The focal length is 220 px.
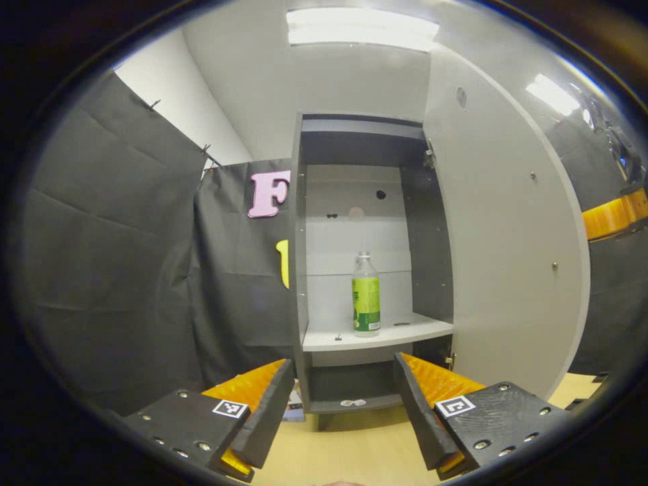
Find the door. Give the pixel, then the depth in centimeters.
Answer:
[501, 256], 28.2 centimeters

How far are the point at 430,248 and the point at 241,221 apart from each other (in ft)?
3.395

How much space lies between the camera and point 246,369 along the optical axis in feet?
3.032

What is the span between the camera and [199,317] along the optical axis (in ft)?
3.152

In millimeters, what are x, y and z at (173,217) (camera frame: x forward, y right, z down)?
(979, -844, -164)

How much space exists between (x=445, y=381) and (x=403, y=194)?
79.2 cm

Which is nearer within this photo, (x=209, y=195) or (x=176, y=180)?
(x=176, y=180)

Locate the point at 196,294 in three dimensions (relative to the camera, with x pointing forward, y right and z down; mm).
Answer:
(999, -700, 315)

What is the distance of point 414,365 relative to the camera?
0.370 feet

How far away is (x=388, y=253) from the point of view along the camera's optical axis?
0.743 metres

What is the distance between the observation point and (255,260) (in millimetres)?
1106

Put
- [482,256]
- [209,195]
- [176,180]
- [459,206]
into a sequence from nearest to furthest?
[482,256], [459,206], [176,180], [209,195]

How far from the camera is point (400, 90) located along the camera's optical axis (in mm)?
1772

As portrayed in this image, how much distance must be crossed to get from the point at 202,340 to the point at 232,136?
110.21 inches

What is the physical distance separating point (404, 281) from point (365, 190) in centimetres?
41.6

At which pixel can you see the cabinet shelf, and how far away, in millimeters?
(383,337), 448 millimeters

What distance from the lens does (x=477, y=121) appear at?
0.929ft

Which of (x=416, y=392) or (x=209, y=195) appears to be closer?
(x=416, y=392)

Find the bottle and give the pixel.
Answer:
(366, 294)

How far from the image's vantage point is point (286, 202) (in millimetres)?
1287
